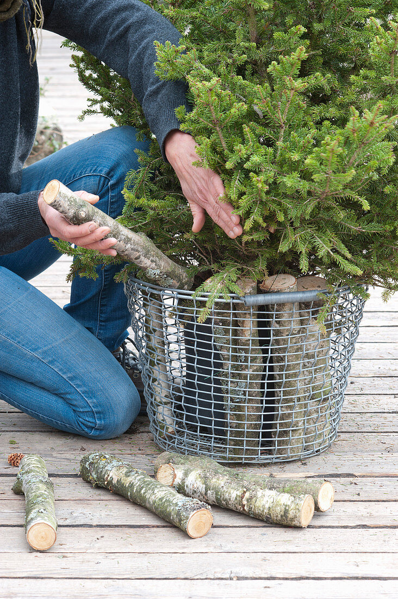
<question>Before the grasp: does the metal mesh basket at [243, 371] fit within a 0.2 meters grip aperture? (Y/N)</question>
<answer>N</answer>
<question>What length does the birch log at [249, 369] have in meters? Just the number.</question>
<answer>0.30</answer>
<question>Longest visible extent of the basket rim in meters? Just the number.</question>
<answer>0.38</answer>
